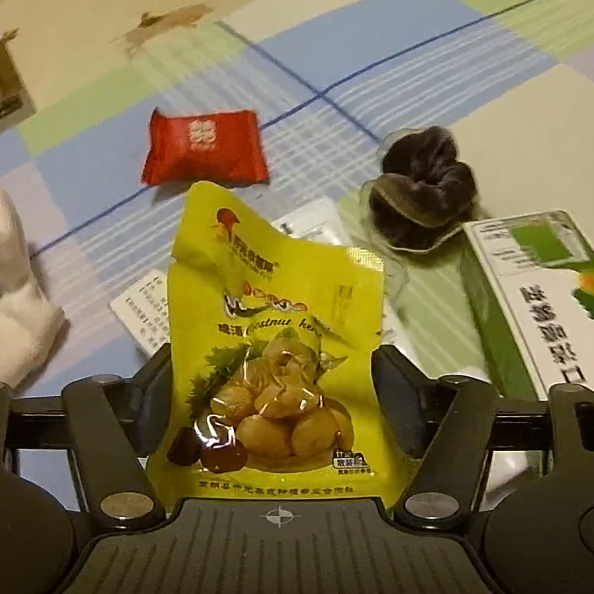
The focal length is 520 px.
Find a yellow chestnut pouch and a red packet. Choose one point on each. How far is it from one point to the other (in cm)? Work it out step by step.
Yellow chestnut pouch: pixel (274, 319), depth ≈ 14.0 cm
Red packet: pixel (196, 147), depth ≈ 25.2 cm
Offset in the image plane ≈ 7.6 cm
Depth offset = 25.2 - 14.0 = 11.2 cm
Distance = sqrt(offset in the image plane^2 + depth offset^2) = sqrt(7.6^2 + 11.2^2) = 13.5 cm
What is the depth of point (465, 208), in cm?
21.4
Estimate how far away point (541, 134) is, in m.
0.271
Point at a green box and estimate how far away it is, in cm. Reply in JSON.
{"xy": [551, 313], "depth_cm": 16.0}
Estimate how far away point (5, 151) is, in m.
0.293
